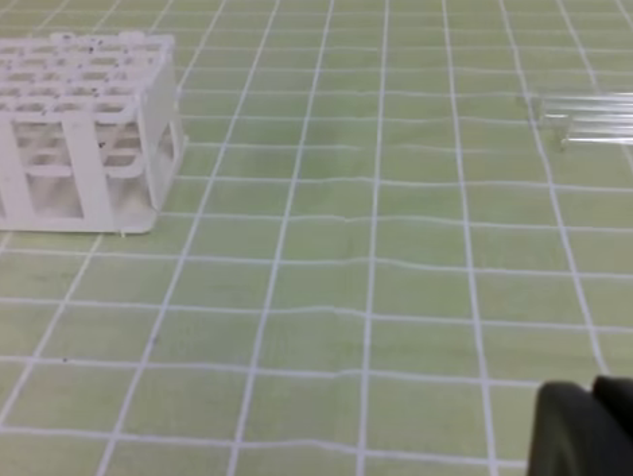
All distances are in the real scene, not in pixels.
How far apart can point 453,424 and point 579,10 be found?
0.49 metres

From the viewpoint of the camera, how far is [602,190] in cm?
45.9

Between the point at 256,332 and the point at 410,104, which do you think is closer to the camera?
the point at 256,332

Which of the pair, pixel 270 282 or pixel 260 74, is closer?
pixel 270 282

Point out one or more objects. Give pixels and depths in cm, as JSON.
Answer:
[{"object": "holder", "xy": [8, 126], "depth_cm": 39.0}]

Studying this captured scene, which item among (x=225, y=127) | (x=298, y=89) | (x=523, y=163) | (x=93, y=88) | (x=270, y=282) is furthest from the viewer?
(x=298, y=89)

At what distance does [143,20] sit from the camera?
69.6 cm

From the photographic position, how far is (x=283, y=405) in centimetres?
32.3

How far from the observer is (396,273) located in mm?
396

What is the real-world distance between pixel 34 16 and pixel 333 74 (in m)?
0.29

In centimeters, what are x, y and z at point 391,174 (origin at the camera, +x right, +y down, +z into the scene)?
(4.3, -3.6, 47.7)

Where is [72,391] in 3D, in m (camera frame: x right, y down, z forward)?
(-0.100, 0.063, 0.330)

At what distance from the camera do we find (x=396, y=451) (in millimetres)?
304

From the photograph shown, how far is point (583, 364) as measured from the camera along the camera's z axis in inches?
13.50

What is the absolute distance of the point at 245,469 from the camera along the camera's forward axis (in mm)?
296

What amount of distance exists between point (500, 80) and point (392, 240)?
0.712ft

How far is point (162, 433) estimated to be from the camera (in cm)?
31.1

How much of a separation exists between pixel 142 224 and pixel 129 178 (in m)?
0.03
